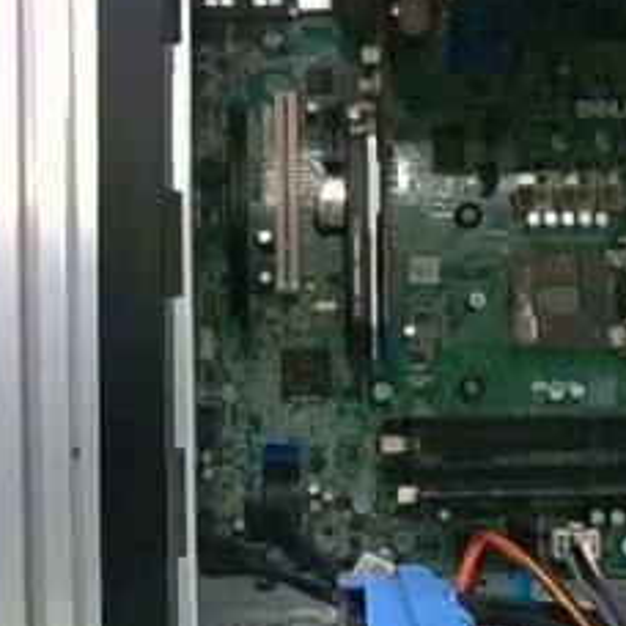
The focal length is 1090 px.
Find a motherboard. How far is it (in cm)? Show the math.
Position in the image: (492, 281)
Endpoints: (477, 527), (491, 63)
Span in pixels = √((491 − 477)² + (527 − 63)²) = 464 px
True span ≈ 20.2 cm
Distance = focal length × true span ÷ span in pixels = 1090 × 20.2 ÷ 464 = 47.5 cm
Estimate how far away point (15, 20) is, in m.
0.497
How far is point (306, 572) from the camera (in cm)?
41.1
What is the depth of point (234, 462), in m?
0.468
